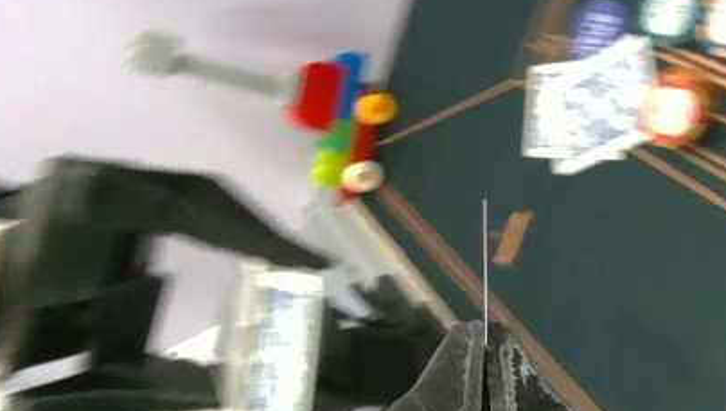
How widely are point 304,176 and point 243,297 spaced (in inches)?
19.70

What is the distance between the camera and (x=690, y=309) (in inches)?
15.65

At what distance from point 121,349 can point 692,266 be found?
0.941 feet

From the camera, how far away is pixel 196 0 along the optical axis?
736mm

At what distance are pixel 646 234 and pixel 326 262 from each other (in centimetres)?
18.9

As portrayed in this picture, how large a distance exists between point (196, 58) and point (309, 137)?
0.171 metres

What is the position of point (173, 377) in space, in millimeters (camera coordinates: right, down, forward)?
(-85, 79, 373)

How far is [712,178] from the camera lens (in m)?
0.396

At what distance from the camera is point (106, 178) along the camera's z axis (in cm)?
32.1

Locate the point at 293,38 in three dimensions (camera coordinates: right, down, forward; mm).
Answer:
(-63, -160, 780)

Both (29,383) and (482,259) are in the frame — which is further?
(482,259)

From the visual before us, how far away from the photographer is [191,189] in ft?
1.228

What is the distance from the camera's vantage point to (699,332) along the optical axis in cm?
39.0

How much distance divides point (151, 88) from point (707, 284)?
54.3 centimetres

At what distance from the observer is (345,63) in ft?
2.416

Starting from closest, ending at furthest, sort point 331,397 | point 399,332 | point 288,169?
point 331,397 → point 399,332 → point 288,169

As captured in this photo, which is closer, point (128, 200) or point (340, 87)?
point (128, 200)

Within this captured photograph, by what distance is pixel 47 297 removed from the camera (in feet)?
1.063

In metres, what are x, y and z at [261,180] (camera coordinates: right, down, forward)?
(-0.101, -0.025, 0.838)

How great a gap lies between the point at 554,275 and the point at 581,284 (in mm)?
26

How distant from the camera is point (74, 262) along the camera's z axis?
1.083ft

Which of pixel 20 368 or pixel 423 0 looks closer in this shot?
pixel 20 368

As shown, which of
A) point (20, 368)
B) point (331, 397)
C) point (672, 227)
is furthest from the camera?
point (331, 397)
